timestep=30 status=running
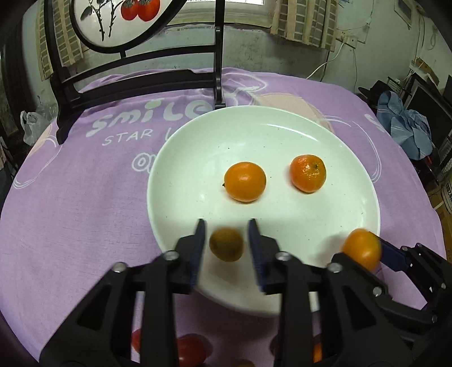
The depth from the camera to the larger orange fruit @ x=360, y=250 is 8.7 cm.
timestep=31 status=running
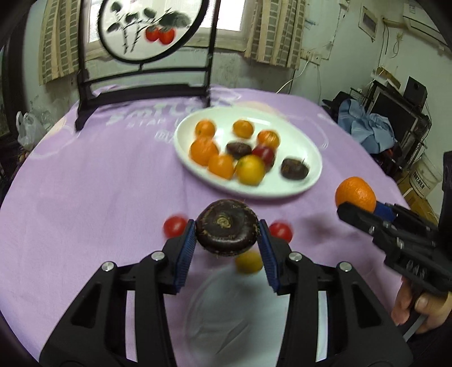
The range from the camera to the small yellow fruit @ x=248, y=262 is 15.2 cm.
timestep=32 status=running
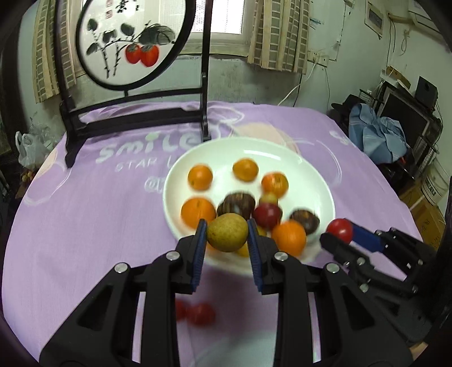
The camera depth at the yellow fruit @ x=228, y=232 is 10.8 cm.
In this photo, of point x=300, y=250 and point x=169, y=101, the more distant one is point x=169, y=101.
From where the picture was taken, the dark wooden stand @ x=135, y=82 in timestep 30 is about 25.5 cm away.
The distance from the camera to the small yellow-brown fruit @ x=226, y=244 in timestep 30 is 10.9 cm.
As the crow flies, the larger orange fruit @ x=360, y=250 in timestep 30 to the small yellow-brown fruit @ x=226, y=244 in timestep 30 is 9.7 cm.
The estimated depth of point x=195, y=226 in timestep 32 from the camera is 19.9 cm.
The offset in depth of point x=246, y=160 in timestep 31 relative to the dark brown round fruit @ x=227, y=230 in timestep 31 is 11.2 cm.
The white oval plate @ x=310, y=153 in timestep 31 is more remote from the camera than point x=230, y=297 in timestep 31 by 15.7 cm.
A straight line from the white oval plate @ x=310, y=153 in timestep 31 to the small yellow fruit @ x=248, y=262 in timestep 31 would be 23.8 cm long.
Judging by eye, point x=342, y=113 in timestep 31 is 88.8 cm from the camera.
